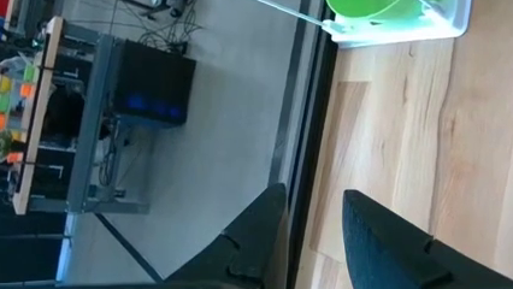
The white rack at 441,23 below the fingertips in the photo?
no
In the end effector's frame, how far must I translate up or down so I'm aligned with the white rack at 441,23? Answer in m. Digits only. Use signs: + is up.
0.035
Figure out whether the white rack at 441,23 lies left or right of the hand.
right
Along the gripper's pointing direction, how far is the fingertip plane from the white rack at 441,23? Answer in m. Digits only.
0.223
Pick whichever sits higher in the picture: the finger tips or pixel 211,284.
the finger tips
